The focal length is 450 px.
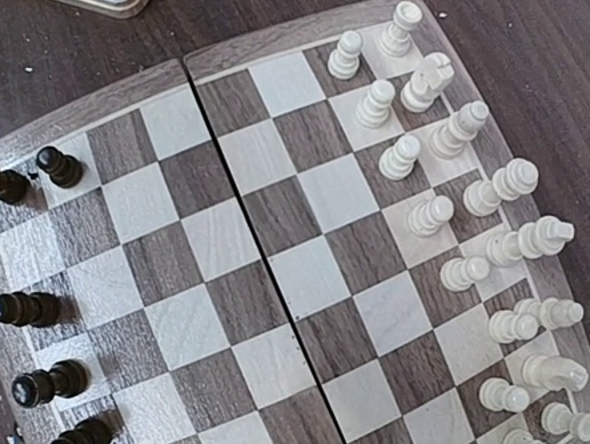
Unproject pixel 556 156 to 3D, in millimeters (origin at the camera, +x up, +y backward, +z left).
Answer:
(43, -255, -167)

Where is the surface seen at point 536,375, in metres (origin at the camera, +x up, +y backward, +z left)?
(-0.073, -0.190, -0.118)

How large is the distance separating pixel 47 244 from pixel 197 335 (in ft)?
0.278

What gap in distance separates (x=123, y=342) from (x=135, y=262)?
37 millimetres

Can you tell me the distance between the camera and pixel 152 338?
0.620ft

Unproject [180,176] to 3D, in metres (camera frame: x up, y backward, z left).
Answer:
(0.021, -0.204, 0.053)

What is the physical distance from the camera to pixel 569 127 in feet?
0.858

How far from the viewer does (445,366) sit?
0.197 metres

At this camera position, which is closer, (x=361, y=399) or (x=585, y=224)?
(x=361, y=399)

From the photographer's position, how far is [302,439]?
0.607 feet

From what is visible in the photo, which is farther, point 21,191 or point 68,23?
point 68,23

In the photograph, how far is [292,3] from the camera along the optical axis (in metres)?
0.260

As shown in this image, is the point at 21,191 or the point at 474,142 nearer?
the point at 21,191

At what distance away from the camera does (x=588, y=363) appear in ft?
0.672

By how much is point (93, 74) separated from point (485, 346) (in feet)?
0.852

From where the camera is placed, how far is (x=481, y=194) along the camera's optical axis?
20.1 centimetres

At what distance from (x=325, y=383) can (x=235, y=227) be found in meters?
0.080

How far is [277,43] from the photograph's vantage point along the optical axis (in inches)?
8.80

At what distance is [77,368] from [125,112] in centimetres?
12.4

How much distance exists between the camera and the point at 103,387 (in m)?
0.182

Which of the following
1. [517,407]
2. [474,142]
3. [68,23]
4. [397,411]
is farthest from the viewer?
[68,23]

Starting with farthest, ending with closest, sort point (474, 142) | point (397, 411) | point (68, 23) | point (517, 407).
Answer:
1. point (68, 23)
2. point (474, 142)
3. point (397, 411)
4. point (517, 407)

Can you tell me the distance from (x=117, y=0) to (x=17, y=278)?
169 millimetres
